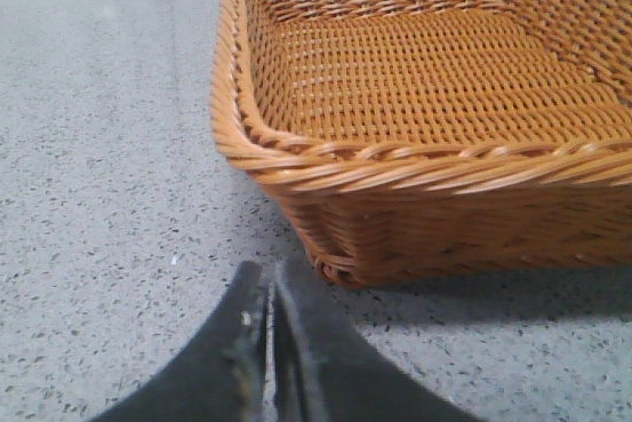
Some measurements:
> Along the hand's own axes, what displacement gets it to the brown wicker basket located at (438,161)? (Unit: inches)
Right 1.7 inches, up 0.9 inches and forward 1.4 inches
